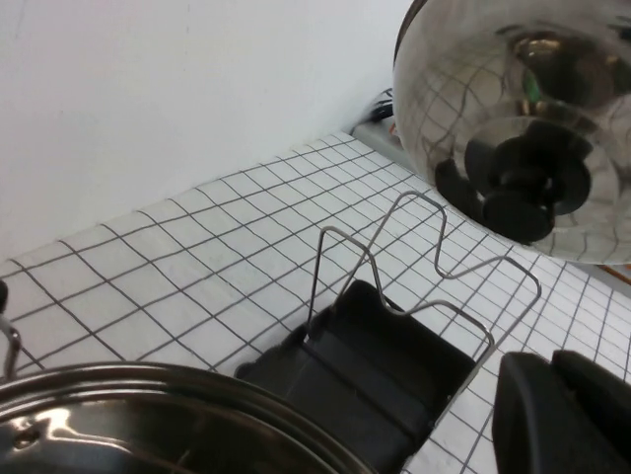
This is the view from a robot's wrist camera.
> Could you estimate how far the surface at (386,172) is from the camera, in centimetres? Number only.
86.6
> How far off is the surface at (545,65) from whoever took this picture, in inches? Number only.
10.5
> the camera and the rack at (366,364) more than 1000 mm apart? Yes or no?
no
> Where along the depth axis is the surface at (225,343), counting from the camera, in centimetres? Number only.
46.8
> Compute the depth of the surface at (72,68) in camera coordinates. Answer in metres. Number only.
0.412
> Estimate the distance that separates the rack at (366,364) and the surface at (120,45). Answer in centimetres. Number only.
31.5
